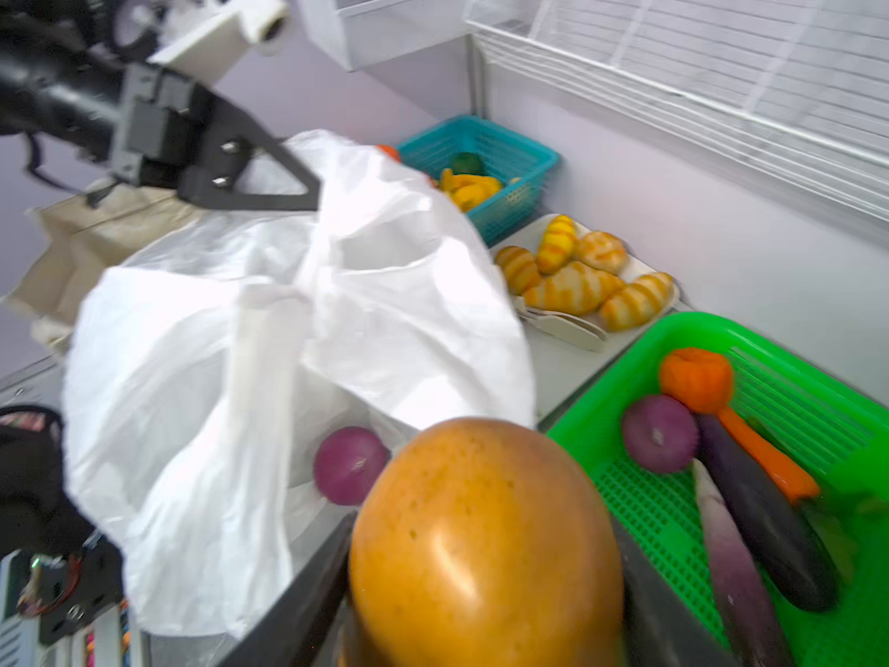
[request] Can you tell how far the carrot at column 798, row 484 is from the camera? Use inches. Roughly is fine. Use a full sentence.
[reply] In this image, the depth of the carrot at column 798, row 484 is roughly 14 inches.
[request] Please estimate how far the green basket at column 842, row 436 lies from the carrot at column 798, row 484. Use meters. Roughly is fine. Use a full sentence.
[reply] The direct distance between the green basket at column 842, row 436 and the carrot at column 798, row 484 works out to 0.06 meters.
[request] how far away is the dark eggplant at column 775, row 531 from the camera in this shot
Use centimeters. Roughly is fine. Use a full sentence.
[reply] The distance from the camera to the dark eggplant at column 775, row 531 is 33 centimeters.
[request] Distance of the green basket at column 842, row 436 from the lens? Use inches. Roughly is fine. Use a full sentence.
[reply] Seen from the camera, the green basket at column 842, row 436 lies at a depth of 14 inches.
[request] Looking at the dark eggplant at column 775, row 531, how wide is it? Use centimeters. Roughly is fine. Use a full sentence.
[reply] The width of the dark eggplant at column 775, row 531 is 5 centimeters.
